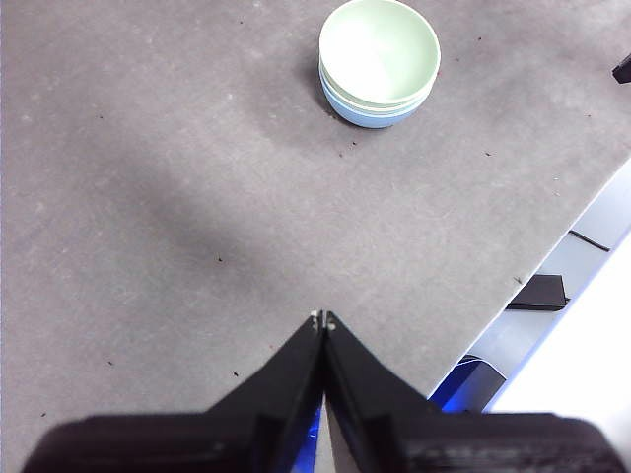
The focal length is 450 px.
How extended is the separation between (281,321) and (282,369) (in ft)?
1.261

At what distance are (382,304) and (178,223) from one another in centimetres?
24.5

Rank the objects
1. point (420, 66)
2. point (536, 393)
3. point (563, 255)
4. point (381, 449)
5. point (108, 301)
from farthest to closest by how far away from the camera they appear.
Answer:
point (563, 255) → point (420, 66) → point (536, 393) → point (108, 301) → point (381, 449)

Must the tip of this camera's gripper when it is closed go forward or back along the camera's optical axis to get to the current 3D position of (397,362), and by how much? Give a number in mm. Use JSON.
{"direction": "forward", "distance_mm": 331}

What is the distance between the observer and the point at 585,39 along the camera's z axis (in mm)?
645

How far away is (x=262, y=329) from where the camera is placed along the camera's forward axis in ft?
1.538

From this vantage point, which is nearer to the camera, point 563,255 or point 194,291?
point 194,291

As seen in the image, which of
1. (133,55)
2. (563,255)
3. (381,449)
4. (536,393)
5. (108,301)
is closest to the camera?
(381,449)

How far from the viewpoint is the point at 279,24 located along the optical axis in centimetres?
62.8

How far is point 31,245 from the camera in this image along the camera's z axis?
49.0 centimetres

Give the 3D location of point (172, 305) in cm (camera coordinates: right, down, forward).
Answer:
(-15.9, 7.3, 47.3)

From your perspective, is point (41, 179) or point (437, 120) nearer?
point (41, 179)

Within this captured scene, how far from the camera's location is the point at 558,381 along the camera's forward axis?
50.9 cm

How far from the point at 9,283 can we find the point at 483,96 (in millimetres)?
606

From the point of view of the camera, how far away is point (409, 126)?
573 mm

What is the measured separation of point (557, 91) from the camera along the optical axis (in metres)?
0.607

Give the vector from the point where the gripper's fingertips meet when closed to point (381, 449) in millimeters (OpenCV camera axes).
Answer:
(8, 3, -69)

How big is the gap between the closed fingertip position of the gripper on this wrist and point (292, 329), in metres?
0.347

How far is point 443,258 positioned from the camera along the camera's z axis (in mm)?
508

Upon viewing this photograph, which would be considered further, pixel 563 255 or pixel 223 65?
pixel 563 255

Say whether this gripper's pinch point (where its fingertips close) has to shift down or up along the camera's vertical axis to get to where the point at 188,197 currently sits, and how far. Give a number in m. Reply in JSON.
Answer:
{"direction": "up", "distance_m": 0.073}

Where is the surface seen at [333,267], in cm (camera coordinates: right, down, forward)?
(1.2, 3.4, 49.8)

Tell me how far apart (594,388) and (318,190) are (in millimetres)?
383

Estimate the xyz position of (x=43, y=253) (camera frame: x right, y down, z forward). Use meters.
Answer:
(-0.302, 0.018, 0.487)

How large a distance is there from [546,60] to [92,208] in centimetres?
62.2

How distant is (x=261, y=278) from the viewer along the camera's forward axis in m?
0.489

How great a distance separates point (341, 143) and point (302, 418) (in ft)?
1.611
